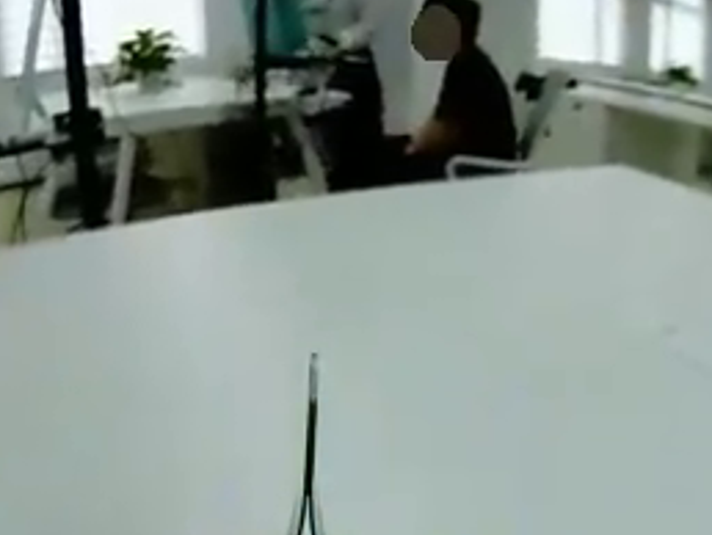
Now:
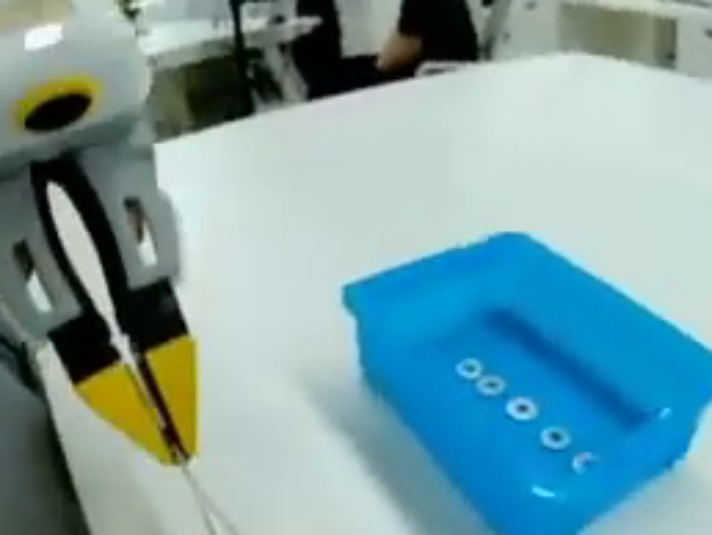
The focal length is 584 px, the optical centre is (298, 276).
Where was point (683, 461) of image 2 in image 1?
out of view
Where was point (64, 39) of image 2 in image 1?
moved
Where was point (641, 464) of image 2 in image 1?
out of view
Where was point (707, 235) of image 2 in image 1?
out of view
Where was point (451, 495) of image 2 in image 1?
out of view
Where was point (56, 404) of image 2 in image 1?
out of view
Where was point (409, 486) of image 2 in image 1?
out of view
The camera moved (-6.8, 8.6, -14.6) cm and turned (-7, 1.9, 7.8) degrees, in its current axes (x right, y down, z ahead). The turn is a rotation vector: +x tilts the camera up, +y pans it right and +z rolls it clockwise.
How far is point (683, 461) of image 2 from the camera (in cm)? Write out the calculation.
Match in image 1: out of view, so can't triangulate
Depth ≈ 22.6 cm
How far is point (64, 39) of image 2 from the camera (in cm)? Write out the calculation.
Match in image 1: it moved, so can't triangulate
Depth ≈ 14.6 cm
